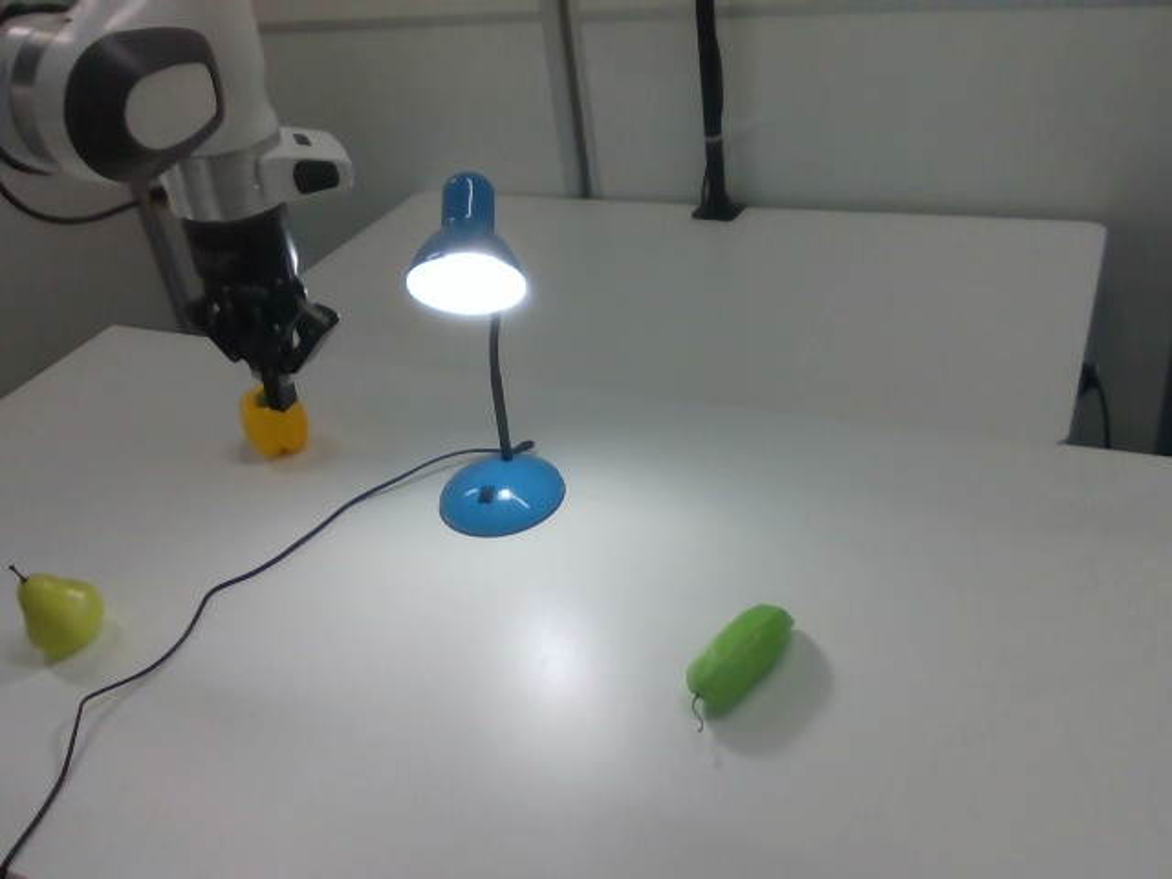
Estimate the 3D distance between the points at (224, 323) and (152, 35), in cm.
26.5
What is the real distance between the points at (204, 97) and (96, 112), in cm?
7.3
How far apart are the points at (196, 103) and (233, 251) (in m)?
0.129
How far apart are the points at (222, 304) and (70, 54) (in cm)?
24.2
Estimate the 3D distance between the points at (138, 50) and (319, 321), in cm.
24.1
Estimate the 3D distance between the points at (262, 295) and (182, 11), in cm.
21.8
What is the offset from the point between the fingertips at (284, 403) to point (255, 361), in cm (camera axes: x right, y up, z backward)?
-1.4, 3.2, 3.5
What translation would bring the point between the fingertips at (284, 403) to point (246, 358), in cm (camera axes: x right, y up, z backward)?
-2.4, 3.6, 2.5
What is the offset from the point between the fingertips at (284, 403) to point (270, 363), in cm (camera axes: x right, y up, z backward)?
-0.1, 3.0, 4.0
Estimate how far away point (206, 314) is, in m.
0.872
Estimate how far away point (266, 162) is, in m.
0.768
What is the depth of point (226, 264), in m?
0.800
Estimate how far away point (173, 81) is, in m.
0.669
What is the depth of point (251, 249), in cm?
79.9
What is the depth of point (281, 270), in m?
0.821
